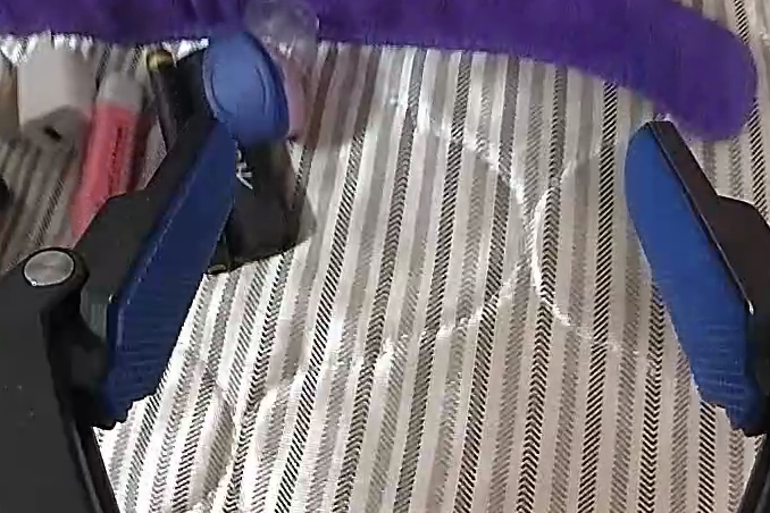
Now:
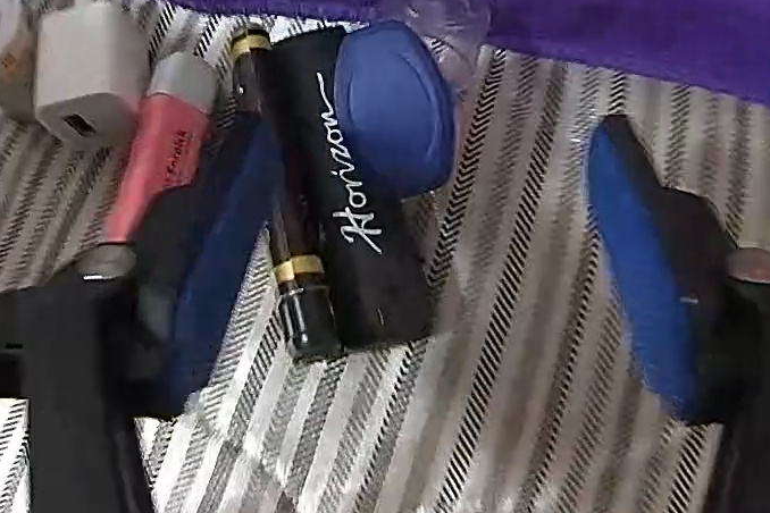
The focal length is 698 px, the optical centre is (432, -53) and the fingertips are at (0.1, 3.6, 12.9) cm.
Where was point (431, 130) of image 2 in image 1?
[264, 100]
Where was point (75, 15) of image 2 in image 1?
[41, 56]
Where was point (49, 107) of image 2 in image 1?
[29, 122]
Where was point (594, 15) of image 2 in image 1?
[388, 8]
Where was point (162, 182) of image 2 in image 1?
[107, 184]
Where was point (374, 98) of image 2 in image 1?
[228, 84]
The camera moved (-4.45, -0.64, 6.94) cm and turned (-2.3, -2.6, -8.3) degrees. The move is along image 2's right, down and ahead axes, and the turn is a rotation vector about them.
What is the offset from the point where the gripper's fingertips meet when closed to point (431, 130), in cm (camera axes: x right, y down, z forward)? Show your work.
Same point in image 1: (264, 100)
Lens distortion: small
Without the rotation = (264, 100) rotated by (2.3, 2.6, 8.3) degrees = (280, 46)
Shift in x = 280 − 431 = -151 px
Pixels from centre = 280 − 432 = -152 px
Depth = (focal length × move right − pixels from centre × move ahead) ÷ shift = (698 × (-4.45) − (-152) × 6.94) ÷ (-151) = (-3106.1 − (-1054.88)) ÷ (-151) = -2051.22 ÷ (-151) = 13.6 cm
Right of the camera = (x − centre x) × depth ÷ focal length = (431 − 432) × 13.6 ÷ 698 = 0.0 cm
Down from the camera = (y − centre y) × depth ÷ focal length = (130 − (-53)) × 13.6 ÷ 698 = 3.6 cm
Offset = (right, down, depth) − fingertips = (0.0, 3.6, 13.6) − (0.1, 3.6, 12.9) = (-0.1, 0.0, 0.7) cm
Between the fingers? maybe
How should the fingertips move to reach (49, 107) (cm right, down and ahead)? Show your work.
Same point in image 1: (29, 122)
Lens distortion: noticeable, but triangulation still works here
Without the rotation = (29, 122) rotated by (2.3, 2.6, 8.3) degrees = (55, 33)
Shift in y = 33 − 107 = -74 px
Pixels from centre = 33 − (-53) = 86 px
Depth = (focal length × move down − pixels from centre × move ahead) ÷ shift = (698 × (-0.64) − 86 × 6.94) ÷ (-74) = (-446.72 − 596.84) ÷ (-74) = -1043.56 ÷ (-74) = 14.1 cm
Right of the camera ≈ -8.9 cm
Down from the camera ≈ 3.7 cm
Offset = (right, down, depth) − fingertips = (-8.9, 3.7, 14.1) − (0.1, 3.6, 12.9) = (-9.0, 0.1, 1.2) cm
Between the fingers? no
